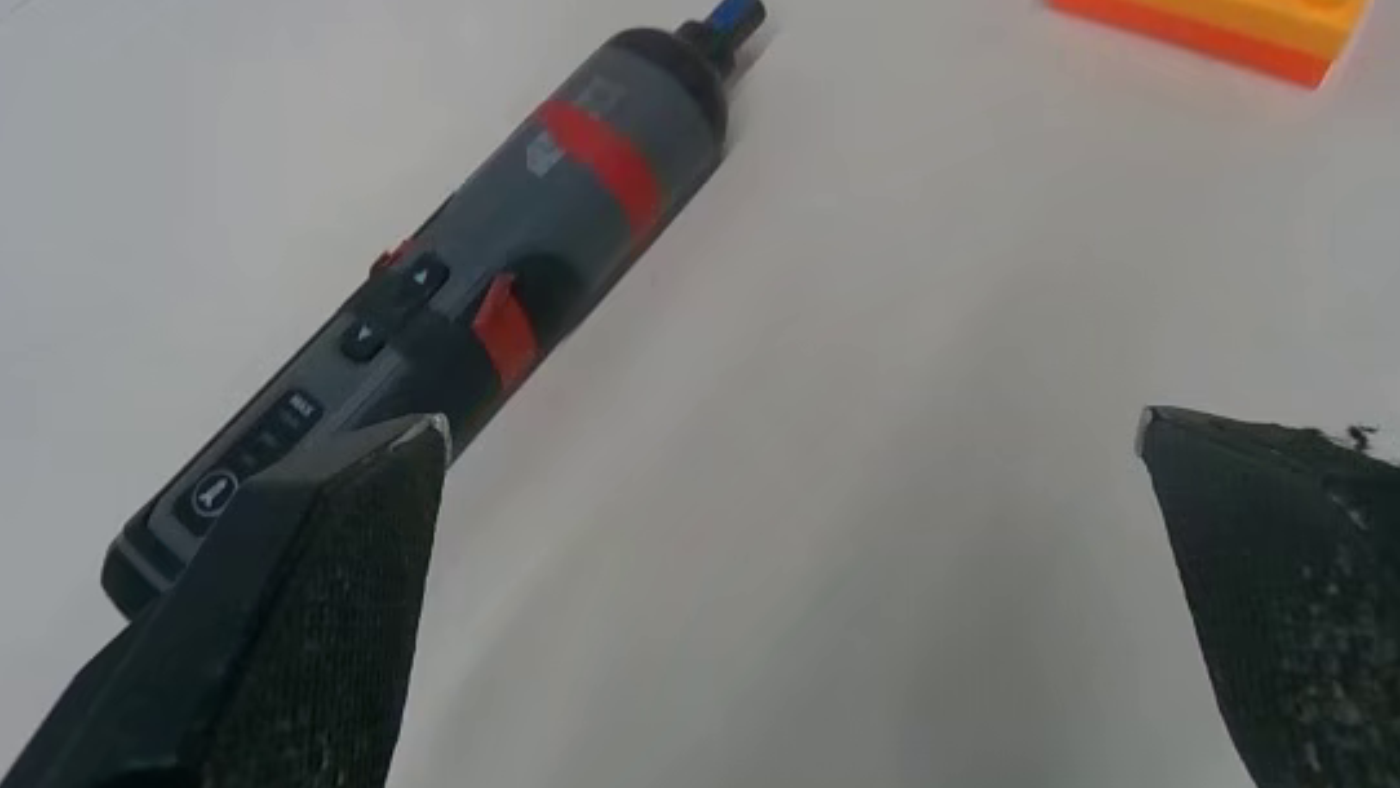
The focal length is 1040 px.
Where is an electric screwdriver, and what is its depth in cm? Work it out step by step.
Position in the image: (463, 308)
Edge pixels: (387, 254), (520, 380)
Apparent size = sqrt((520 - 387)**2 + (380 - 254)**2) = 183 px
Real size ~ 3.3 cm
Distance = focal length * real size / apparent size = 1040 * 3.3 / 183 = 18.8 cm
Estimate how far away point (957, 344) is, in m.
0.195
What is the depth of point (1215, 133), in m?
0.214
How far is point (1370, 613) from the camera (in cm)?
6.8
